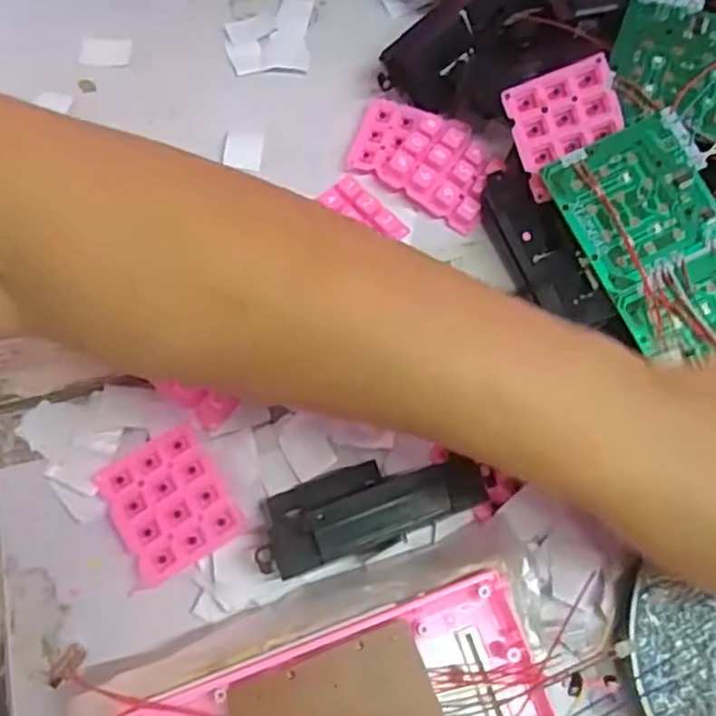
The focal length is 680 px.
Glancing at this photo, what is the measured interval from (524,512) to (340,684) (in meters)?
0.115

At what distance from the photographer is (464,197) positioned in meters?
0.364

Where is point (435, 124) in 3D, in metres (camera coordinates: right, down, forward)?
(0.043, -0.128, 0.372)

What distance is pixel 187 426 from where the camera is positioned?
325 mm

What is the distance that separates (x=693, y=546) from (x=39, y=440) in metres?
0.282

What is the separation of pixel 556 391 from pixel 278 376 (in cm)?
8.9

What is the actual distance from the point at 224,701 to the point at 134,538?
0.086 metres

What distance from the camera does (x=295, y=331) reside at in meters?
0.208

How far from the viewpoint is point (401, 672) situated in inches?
10.29

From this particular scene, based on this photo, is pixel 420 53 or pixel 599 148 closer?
pixel 599 148

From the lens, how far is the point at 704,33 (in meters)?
0.340

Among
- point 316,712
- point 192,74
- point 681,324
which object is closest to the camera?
point 316,712

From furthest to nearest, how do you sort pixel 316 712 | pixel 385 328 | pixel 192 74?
pixel 192 74, pixel 316 712, pixel 385 328

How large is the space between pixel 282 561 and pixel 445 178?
0.703ft

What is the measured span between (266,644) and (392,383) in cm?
12.3

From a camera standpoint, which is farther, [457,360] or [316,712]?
[316,712]

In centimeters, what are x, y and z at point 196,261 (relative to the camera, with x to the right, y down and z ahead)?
(-5.0, -3.0, 20.8)

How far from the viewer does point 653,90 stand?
0.339 meters

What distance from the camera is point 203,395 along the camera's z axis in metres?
0.314

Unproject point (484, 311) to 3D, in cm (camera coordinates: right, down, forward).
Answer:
(3.9, -1.5, 21.0)

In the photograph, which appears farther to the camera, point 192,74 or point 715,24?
point 192,74

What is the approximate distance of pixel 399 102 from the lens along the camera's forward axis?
389 millimetres

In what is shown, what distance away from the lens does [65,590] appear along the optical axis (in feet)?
0.989
